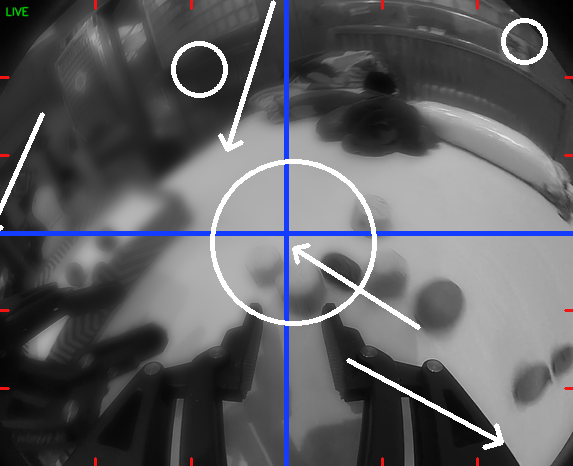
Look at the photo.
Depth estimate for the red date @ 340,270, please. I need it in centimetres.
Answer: 13.7cm
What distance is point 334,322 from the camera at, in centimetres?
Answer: 10.0cm
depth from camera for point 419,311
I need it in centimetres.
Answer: 11.0cm
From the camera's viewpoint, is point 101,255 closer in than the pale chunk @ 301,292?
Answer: no
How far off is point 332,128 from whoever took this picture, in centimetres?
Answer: 27.8cm
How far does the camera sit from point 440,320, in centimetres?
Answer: 9.8cm
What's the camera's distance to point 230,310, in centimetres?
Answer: 14.9cm
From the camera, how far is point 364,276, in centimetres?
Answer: 14.6cm
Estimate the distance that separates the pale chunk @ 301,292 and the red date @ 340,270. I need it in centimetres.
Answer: 3.0cm
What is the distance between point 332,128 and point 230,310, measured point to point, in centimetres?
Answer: 27.7cm
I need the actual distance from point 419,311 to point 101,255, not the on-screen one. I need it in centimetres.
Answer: 36.2cm
